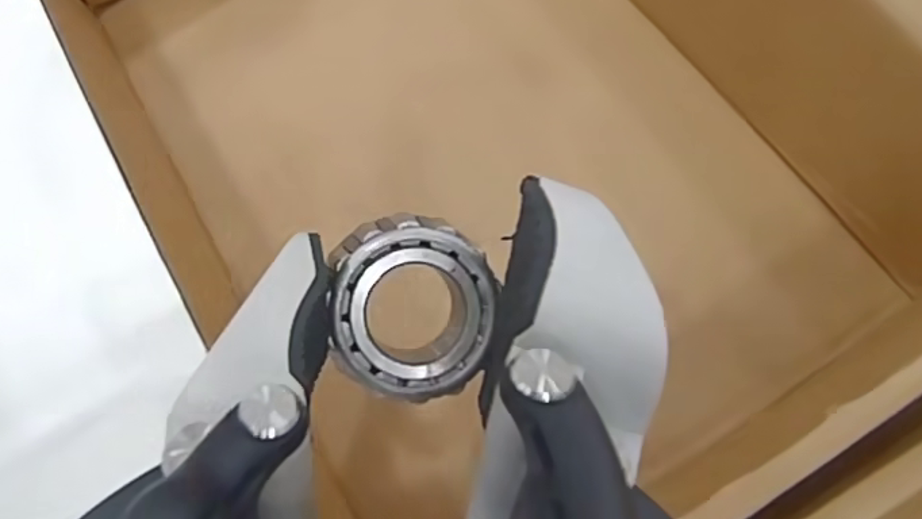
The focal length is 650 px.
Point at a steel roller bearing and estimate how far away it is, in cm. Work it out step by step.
Pixel: (417, 376)
Edge pixels: (412, 216), (418, 401)
Size in pixels = √((418 − 412)² + (401 − 216)²) = 185 px
Actual size ≈ 3.4 cm
Distance = focal length × actual size / size in pixels = 650 × 3.4 / 185 = 11.9 cm
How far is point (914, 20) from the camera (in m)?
0.17
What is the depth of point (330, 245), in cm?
25.1
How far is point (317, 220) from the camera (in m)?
0.26
